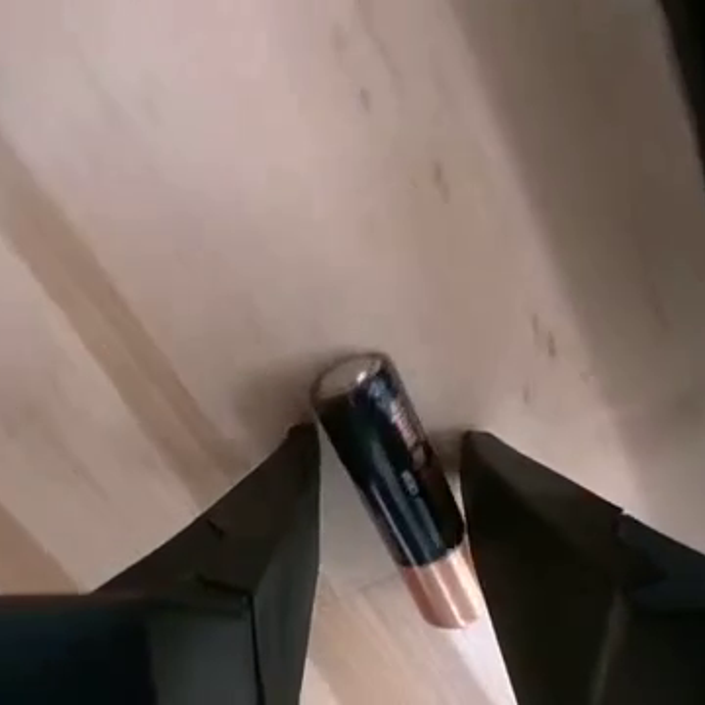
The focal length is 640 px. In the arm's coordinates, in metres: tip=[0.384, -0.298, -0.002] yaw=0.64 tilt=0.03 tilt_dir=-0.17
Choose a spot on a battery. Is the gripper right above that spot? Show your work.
Battery: at (361, 402)
Going straight down, the gripper lands at: (406, 465)
Offset right in the image ≈ -0.008 m
Offset up in the image ≈ 0.017 m
Image right, in the arm's axes = (cos(yaw), sin(yaw)) = (cos(0.64), sin(0.64)) = (0.802, 0.597)
Image up, in the arm's axes = (-sin(yaw), cos(yaw)) = (-0.597, 0.802)
Move = offset right × image right + offset up × image up = -0.008 × (0.802, 0.597) + 0.017 × (-0.597, 0.802) = (-0.017, 0.009) m
Goal = tip + move = (0.384, -0.298) + (-0.017, 0.009) = (0.367, -0.289) m
Length of the move = √((-0.017)² + 0.009²) = 0.019 m
Lined up (within 0.02 m)? 0.019 < 0.02, so yes
